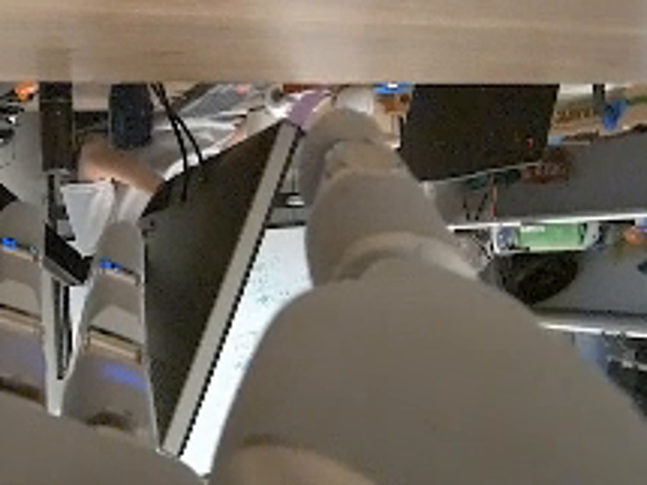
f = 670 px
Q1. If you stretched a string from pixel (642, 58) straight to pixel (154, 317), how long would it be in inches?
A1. 22.6 inches.

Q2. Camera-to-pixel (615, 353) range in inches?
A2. 90.2 inches.

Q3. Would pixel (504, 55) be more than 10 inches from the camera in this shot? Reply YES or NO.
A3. YES.

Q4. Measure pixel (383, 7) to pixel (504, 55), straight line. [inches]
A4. 8.7 inches.

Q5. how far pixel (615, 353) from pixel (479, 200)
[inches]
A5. 26.4 inches.

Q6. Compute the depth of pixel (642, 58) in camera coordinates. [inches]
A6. 30.1 inches.

